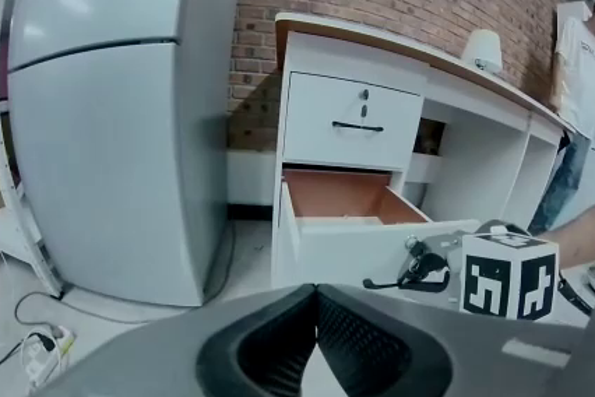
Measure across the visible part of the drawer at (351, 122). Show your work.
Actual span ≈ 18.3 cm
Opposite edges: (346, 165), (357, 81)
Apparent span = sqrt((357 - 346)^2 + (165 - 81)^2) = 85 px
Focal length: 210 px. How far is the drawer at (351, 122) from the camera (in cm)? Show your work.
Distance = focal length * actual span / apparent span = 210 * 18.3 / 85 = 45.2 cm
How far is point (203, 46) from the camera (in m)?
0.430
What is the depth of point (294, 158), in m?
0.450
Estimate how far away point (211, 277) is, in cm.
65.5
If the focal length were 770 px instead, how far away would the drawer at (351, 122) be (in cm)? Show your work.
Distance = focal length * actual span / apparent span = 770 * 18.3 / 85 = 165.8 cm
